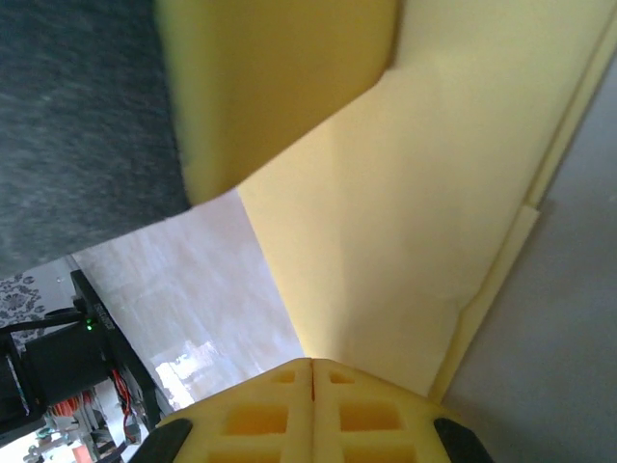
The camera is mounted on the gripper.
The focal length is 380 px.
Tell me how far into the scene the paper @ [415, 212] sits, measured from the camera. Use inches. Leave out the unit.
2.7
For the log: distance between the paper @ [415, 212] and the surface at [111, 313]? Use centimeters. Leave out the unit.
34.9
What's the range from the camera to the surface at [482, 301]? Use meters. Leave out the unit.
0.063
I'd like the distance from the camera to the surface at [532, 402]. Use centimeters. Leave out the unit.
6.2
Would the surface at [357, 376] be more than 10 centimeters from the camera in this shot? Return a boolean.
False
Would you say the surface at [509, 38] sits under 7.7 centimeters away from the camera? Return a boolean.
True
